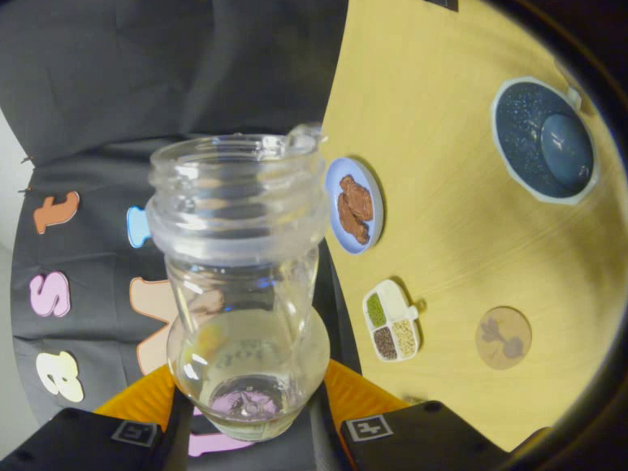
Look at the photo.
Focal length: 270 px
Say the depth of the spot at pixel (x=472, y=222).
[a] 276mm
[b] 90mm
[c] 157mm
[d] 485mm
a
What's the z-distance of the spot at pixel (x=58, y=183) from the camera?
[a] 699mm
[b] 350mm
a
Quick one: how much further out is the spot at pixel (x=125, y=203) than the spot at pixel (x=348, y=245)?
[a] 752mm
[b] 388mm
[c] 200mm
c
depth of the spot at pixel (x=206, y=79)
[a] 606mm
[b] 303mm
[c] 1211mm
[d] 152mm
a
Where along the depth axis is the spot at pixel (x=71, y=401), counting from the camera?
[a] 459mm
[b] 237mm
a
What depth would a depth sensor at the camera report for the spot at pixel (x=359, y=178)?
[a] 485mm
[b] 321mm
a
